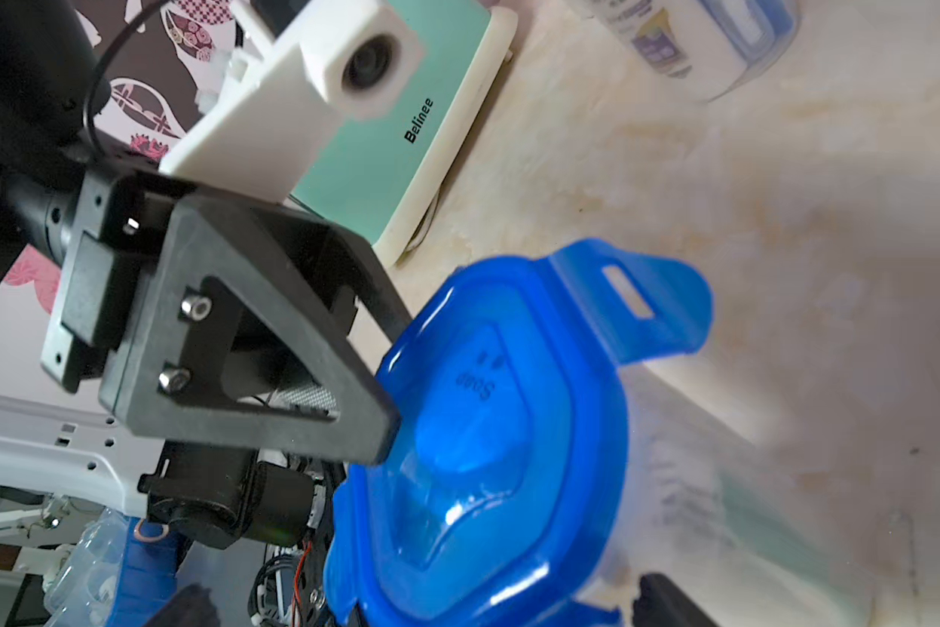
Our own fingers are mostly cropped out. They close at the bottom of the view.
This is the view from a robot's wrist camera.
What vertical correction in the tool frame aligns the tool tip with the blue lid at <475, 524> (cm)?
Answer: 0.6 cm up
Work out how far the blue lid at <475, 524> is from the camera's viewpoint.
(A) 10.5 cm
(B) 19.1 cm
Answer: A
